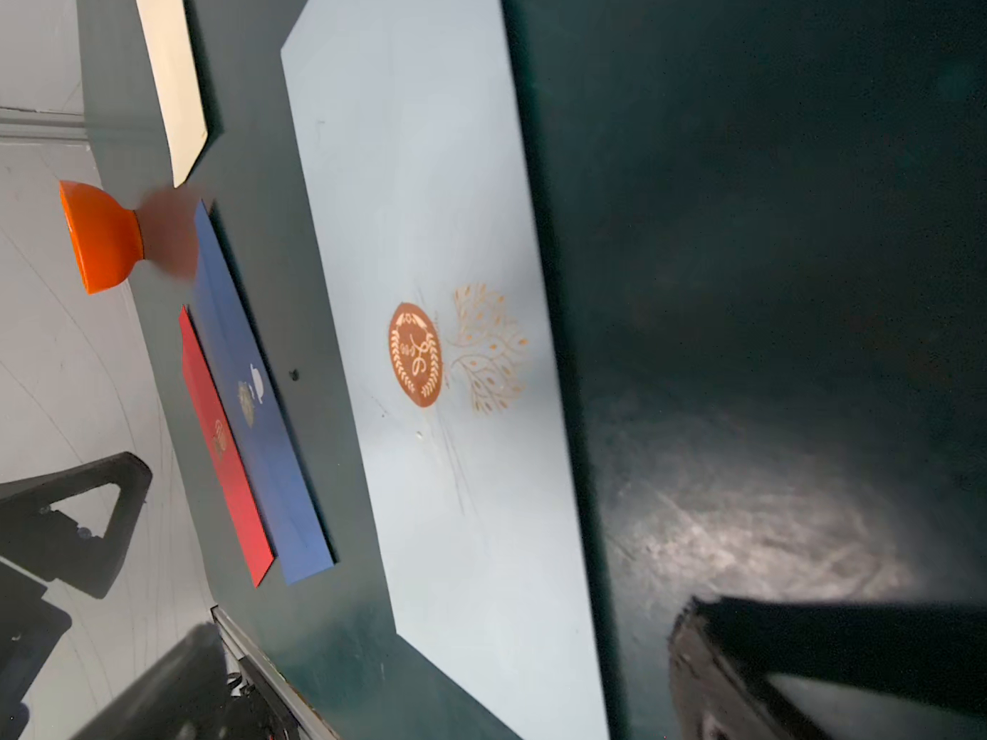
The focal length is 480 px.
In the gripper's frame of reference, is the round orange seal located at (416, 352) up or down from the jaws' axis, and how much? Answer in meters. 0.03 up
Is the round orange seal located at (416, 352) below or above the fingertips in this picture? above
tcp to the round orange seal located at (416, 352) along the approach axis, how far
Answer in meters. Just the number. 0.08
